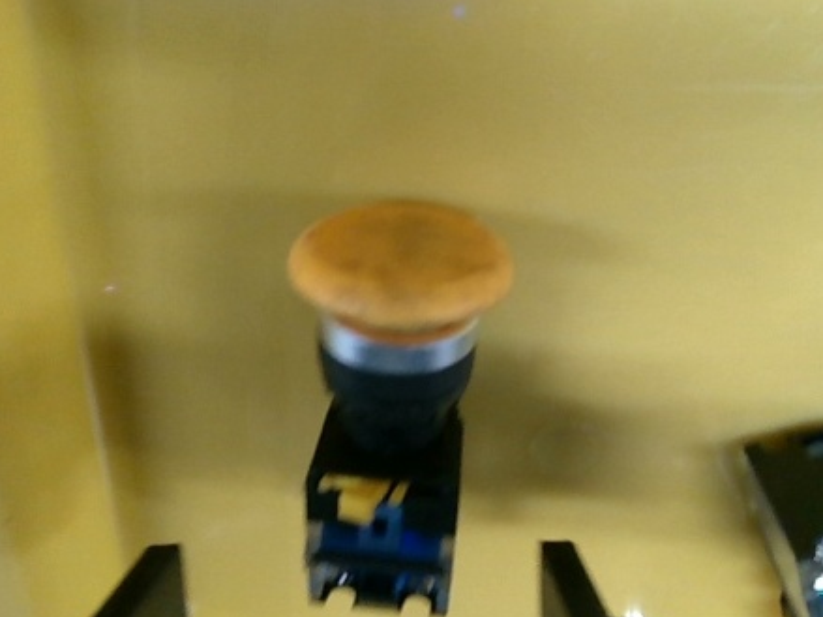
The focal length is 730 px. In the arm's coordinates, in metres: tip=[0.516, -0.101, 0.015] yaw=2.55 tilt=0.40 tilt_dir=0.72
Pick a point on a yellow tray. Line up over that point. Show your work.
Yellow tray: pixel (707, 72)
Going straight down, the gripper lands at: (373, 500)
Error right in the picture: about 0.062 m
Error up in the picture: about 0.105 m
Picture right, in the arm's axes = (cos(yaw), sin(yaw)) = (cos(2.55), sin(2.55)) = (-0.830, 0.558)
Picture up, in the arm's axes = (-sin(yaw), cos(yaw)) = (-0.558, -0.830)
Move = error right * picture right + error up * picture up = 0.062 * (-0.830, 0.558) + 0.105 * (-0.558, -0.830) = (-0.110, -0.053) m
Target = tip + move = (0.516, -0.101) + (-0.110, -0.053) = (0.406, -0.154) m
Distance to move = sqrt((-0.110)^2 + (-0.053)^2) = 0.122 m
Already lined up (within 0.02 m)? 0.122 >= 0.02, so no
